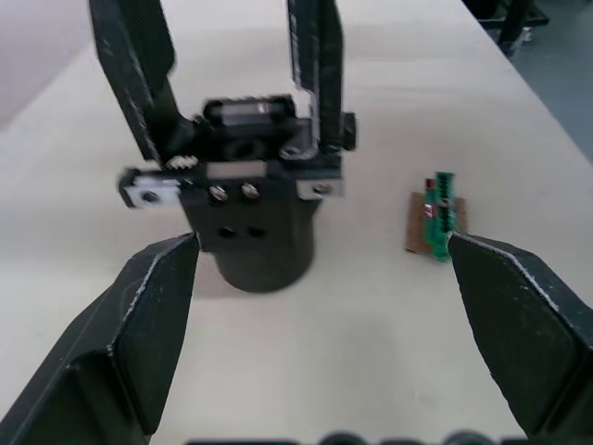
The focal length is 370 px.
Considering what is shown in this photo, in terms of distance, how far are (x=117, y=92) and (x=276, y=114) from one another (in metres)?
0.063

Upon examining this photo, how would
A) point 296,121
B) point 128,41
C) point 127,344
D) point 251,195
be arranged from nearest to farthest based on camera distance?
point 127,344
point 128,41
point 251,195
point 296,121

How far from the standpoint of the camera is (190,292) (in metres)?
0.096

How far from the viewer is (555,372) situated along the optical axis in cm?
6.2

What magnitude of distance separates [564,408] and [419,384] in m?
0.066

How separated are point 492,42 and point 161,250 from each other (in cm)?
35.3

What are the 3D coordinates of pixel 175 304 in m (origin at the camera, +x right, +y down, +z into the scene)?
(-0.027, 0.019, 0.082)

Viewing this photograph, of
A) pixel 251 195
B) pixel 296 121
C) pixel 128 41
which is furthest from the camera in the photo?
pixel 296 121

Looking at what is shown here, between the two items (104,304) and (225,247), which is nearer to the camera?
(104,304)

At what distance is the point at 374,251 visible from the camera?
171 millimetres

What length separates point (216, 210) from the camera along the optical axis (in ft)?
0.389

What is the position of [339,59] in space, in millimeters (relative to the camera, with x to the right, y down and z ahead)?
(12, -43, 98)

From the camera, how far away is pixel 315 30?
9.1 centimetres

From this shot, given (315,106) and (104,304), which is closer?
(104,304)

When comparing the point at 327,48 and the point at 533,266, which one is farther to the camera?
the point at 327,48

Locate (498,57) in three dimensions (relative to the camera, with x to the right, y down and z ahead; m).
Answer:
(0.166, -0.134, 0.297)

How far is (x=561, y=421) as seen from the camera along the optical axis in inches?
2.45

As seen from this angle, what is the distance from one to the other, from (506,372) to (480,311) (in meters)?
0.014

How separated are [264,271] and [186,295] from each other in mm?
61

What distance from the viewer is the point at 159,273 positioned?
2.87 inches

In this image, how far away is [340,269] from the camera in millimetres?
165

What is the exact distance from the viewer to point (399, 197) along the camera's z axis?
0.636 ft

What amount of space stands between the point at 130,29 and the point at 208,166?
0.048 meters
